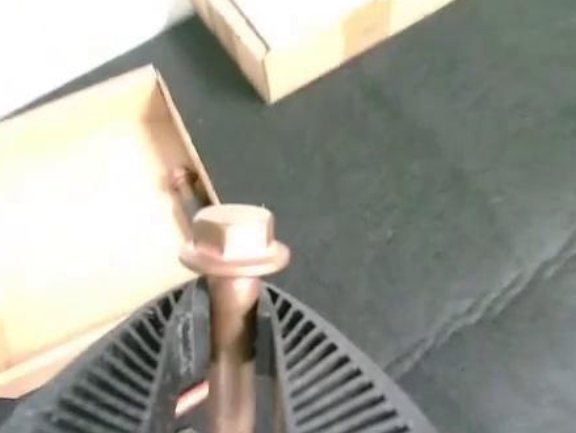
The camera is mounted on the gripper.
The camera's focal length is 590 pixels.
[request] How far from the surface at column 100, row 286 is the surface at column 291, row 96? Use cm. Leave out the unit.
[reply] 17.8
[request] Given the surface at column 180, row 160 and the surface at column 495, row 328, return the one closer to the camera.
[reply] surface at column 495, row 328
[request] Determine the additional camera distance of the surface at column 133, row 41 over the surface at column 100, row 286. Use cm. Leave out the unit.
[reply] 7.7
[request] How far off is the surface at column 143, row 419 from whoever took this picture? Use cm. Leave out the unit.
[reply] 9.0
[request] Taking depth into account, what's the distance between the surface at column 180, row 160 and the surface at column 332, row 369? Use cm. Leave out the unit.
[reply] 30.7
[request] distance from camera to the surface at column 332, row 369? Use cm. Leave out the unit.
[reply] 10.3
